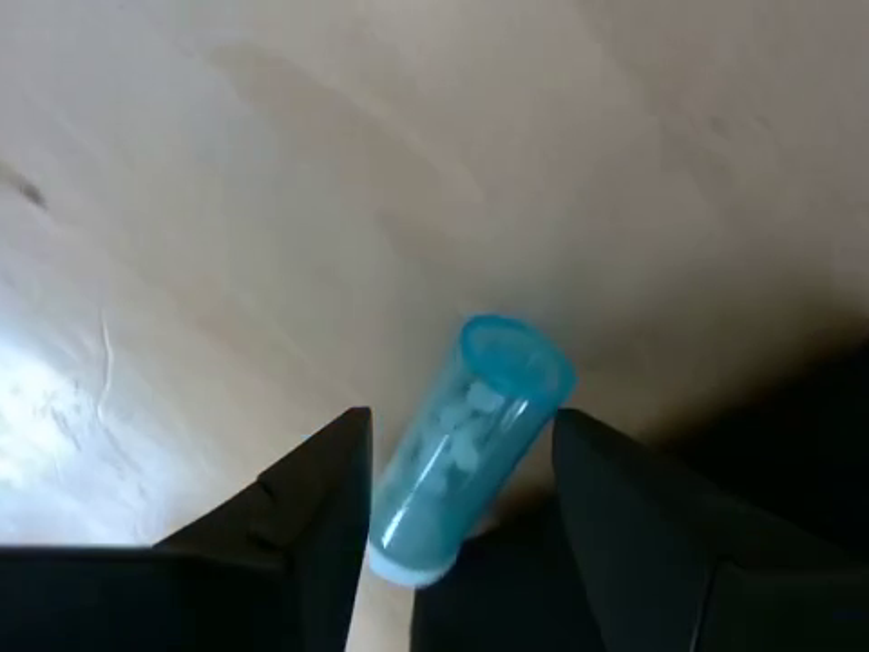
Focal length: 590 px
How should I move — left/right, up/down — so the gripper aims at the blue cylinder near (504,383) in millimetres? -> 7 mm right and 12 mm up
